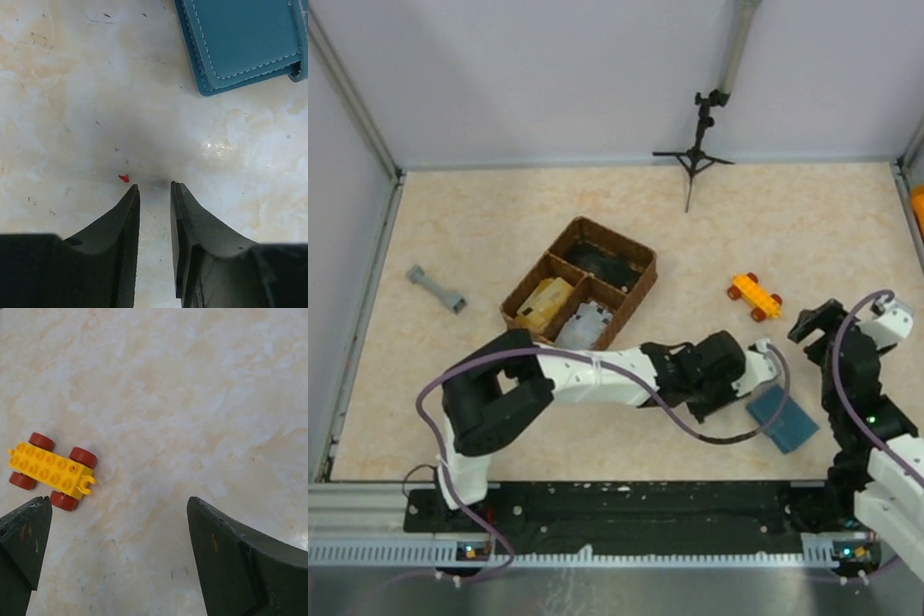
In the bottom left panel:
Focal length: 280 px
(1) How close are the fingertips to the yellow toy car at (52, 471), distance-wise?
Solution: 5.8 inches
